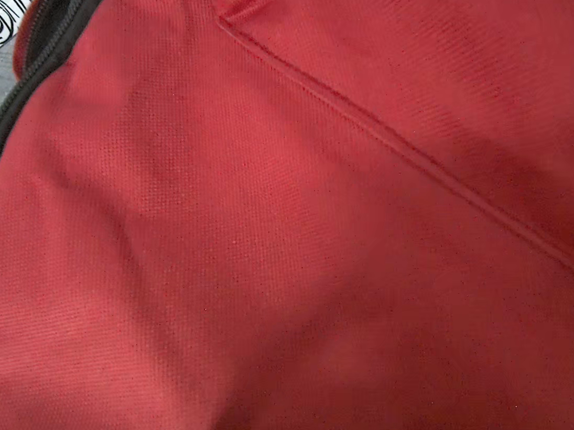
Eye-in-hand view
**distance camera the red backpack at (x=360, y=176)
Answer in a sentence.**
The red backpack at (x=360, y=176) has a depth from the camera of 0.10m.

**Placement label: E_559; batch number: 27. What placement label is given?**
The placement label given is E_559.

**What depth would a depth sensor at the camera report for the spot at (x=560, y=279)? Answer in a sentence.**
The z-distance from the camera to the spot at (x=560, y=279) is 0.08m.

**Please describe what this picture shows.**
The picture is a close view of red woven fabric with a raised seam running diagonally across it and a dark zipper at the upper left.

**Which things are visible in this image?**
A red fabric item with a seam, a dark zipper, and a small part of a black-and-white pattern are visible.

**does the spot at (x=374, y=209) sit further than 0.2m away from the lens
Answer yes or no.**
no

